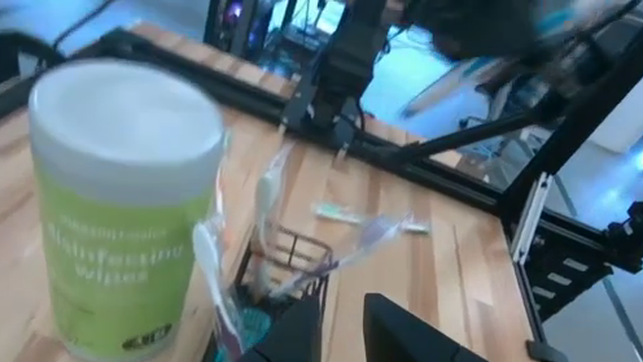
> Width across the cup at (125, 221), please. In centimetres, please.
around 10 centimetres
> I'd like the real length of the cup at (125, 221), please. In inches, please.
around 9 inches
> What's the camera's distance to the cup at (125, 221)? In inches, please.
around 9 inches
